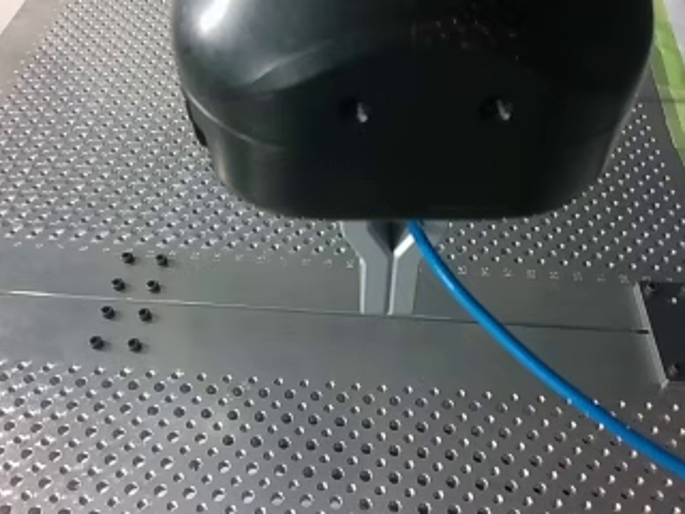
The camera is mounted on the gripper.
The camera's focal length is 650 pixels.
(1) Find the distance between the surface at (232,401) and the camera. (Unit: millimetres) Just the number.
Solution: 472
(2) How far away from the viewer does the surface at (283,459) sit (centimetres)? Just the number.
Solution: 44.8
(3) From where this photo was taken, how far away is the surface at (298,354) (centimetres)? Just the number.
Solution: 49.5
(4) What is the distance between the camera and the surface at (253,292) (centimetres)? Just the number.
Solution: 53.3
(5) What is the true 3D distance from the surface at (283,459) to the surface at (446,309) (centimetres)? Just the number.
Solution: 17.6
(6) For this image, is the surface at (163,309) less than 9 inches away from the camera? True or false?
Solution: False.
